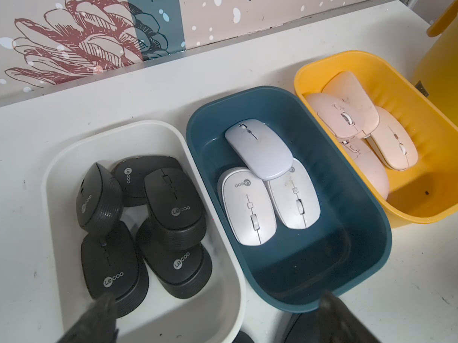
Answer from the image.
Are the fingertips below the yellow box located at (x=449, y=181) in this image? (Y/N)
Y.
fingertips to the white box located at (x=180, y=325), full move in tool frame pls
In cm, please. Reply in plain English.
Your fingertips get to the white box located at (x=180, y=325) if you move the hand 3.6 cm left, 17.9 cm down and 10.2 cm forward.
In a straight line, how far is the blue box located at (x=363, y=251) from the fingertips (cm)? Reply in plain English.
Right now, the blue box located at (x=363, y=251) is 25.7 cm from the gripper tips.
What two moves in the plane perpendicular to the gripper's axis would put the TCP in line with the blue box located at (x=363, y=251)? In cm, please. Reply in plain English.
The in-plane displacement from the gripper axis to the blue box located at (x=363, y=251) amounts to 16.7 cm right and 12.7 cm down.
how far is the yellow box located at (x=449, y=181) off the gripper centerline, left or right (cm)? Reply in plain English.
Lining my fingers up with the yellow box located at (x=449, y=181) takes a sideways move of 31.8 cm right.
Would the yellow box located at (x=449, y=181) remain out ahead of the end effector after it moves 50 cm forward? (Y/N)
N.
